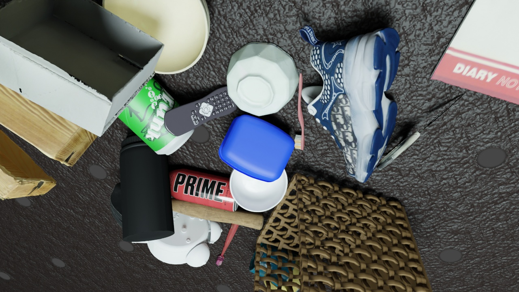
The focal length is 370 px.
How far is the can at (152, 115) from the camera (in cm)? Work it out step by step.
Opposite edges: (134, 97), (184, 143)
Physical span across the view ≈ 11.6 cm
Apparent span = sqrt((184 - 134)^2 + (143 - 97)^2) = 68 px
Depth = focal length * physical span / apparent span = 370 * 11.6 / 68 = 63.1 cm
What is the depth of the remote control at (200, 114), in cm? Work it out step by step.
Opposite edges: (165, 127), (230, 98)
Physical span across the view ≈ 11.7 cm
Apparent span = sqrt((230 - 165)^2 + (127 - 98)^2) = 71 px
Depth = focal length * physical span / apparent span = 370 * 11.7 / 71 = 61.0 cm
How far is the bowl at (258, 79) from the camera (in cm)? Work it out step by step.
Opposite edges: (262, 42), (262, 115)
Physical span across the view ≈ 11.4 cm
Apparent span = 115 - 42 = 73 px
Depth = focal length * physical span / apparent span = 370 * 11.4 / 73 = 57.8 cm
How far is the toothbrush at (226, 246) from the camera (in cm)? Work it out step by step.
Opposite edges: (235, 224), (217, 266)
Physical span across the view ≈ 10.4 cm
Apparent span = sqrt((235 - 217)^2 + (266 - 224)^2) = 46 px
Depth = focal length * physical span / apparent span = 370 * 10.4 / 46 = 83.7 cm
